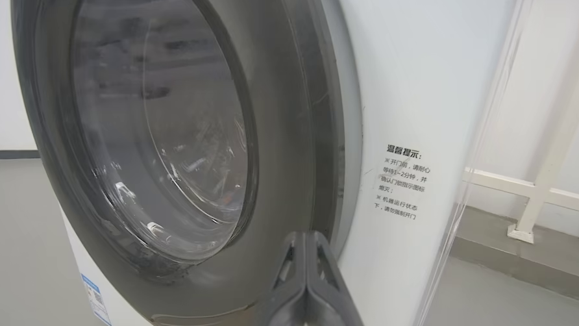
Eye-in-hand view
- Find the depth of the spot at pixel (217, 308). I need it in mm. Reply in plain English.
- Its depth is about 254 mm.
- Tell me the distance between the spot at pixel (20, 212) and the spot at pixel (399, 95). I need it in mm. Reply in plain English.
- 1204 mm or so.
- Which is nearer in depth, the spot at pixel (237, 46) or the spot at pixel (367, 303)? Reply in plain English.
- It's the spot at pixel (237, 46).
